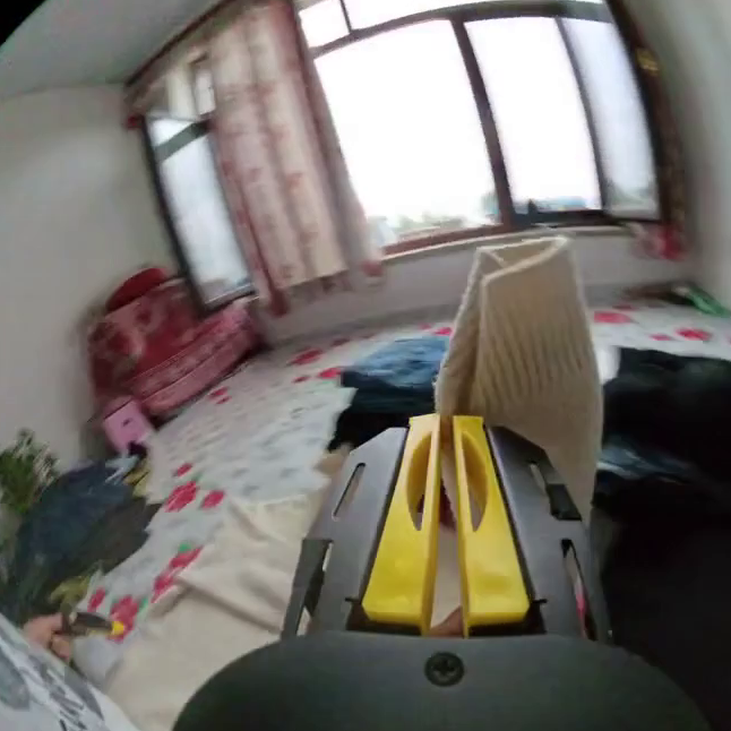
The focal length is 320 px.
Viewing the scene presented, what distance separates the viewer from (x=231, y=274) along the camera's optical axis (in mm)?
2048

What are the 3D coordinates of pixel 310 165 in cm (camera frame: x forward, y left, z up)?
(160.3, 33.5, 108.2)

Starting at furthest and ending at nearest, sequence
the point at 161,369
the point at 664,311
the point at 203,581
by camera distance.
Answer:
the point at 161,369 > the point at 664,311 > the point at 203,581

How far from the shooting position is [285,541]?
545 millimetres

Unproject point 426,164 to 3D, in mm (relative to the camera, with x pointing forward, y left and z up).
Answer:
(1601, -277, 1123)

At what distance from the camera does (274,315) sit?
1963mm

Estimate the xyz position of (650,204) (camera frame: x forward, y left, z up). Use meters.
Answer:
(0.985, -1.203, 0.818)

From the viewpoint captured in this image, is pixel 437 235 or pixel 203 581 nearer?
pixel 203 581

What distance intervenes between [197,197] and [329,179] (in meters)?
0.944

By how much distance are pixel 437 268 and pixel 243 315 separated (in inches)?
48.34

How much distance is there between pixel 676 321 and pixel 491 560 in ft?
5.328

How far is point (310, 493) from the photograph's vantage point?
655mm

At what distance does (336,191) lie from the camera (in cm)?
163.0

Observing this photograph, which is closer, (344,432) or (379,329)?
(344,432)

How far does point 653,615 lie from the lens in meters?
0.175

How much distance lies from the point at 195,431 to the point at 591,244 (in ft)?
6.827

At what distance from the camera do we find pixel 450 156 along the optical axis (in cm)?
154.1

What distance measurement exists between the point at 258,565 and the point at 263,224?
1798 mm

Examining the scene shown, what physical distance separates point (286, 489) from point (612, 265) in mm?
1828

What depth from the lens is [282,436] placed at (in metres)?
0.960

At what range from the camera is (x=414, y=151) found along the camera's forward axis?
158.2 cm

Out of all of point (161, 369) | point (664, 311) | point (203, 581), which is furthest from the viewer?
point (161, 369)

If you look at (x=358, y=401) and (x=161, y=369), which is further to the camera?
(x=161, y=369)
